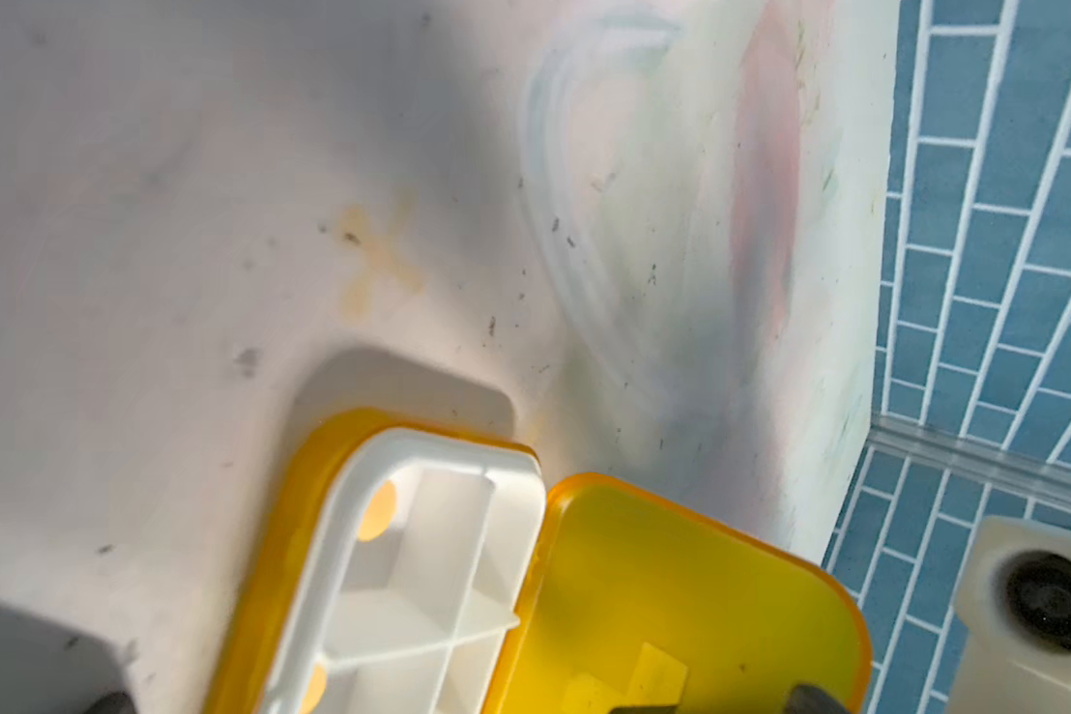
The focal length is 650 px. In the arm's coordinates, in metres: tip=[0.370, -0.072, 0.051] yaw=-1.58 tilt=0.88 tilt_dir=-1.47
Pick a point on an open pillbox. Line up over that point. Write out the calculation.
Open pillbox: at (396, 652)
Where the gripper would land: (341, 609)
Error right in the picture ≈ 0.007 m
Error up in the picture ≈ -0.012 m
Picture right, in the arm's axes = (cos(yaw), sin(yaw)) = (cos(-1.58), sin(-1.58)) = (-0.009, -1.000)
Picture up, in the arm's axes = (-sin(yaw), cos(yaw)) = (1.000, -0.009)
Move = error right · picture right + error up · picture up = 0.007 · (-0.009, -1.000) + (-0.012) · (1.000, -0.009) = (-0.012, -0.007) m
Target = tip + move = (0.370, -0.072) + (-0.012, -0.007) = (0.358, -0.079) m
Length of the move = √((-0.012)² + (-0.007)²) = 0.014 m
Lined up before the move (within 0.02 m)? 0.014 < 0.02, so yes
